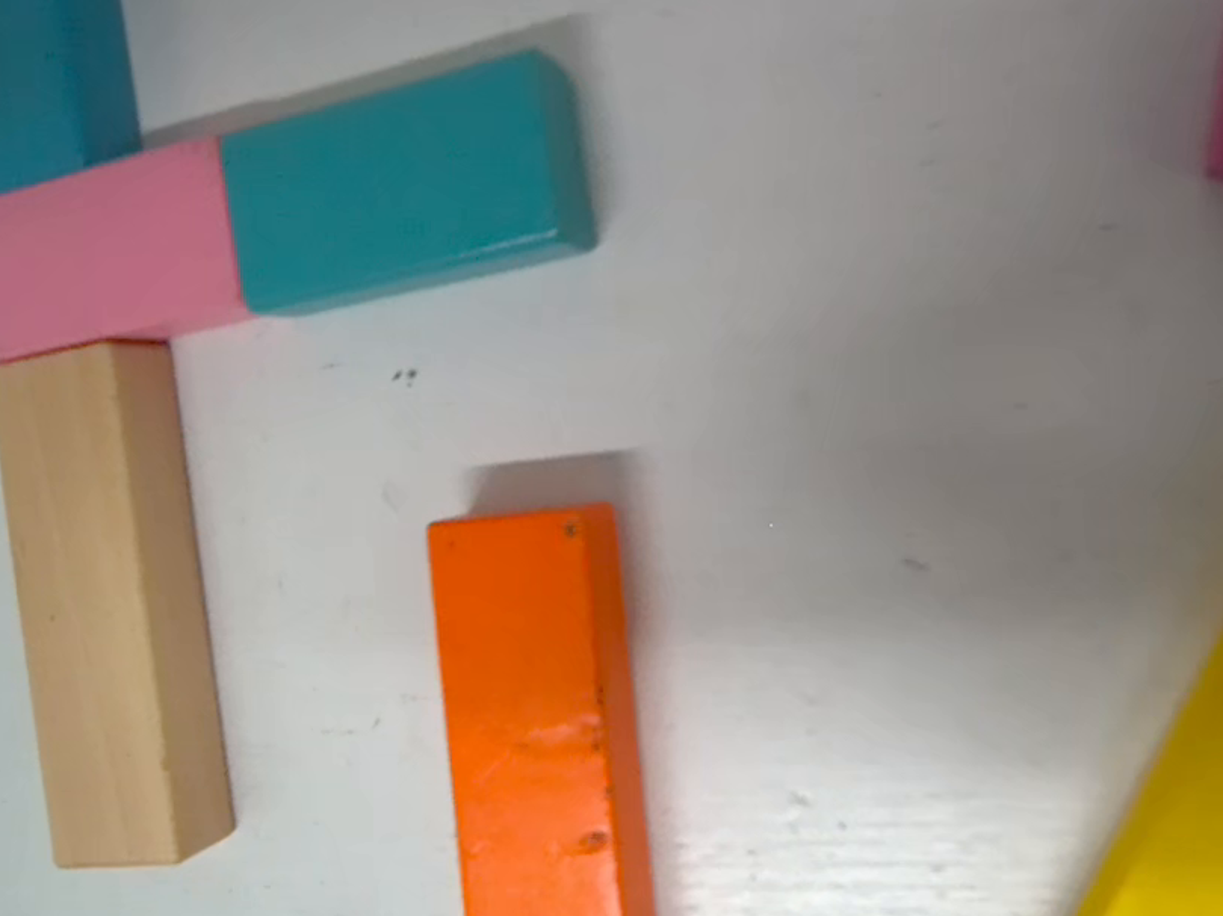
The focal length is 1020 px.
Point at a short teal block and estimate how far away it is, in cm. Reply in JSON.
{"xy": [404, 189], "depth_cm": 16.3}
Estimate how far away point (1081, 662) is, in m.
0.154
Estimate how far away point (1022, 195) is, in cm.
15.4
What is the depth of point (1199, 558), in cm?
14.9
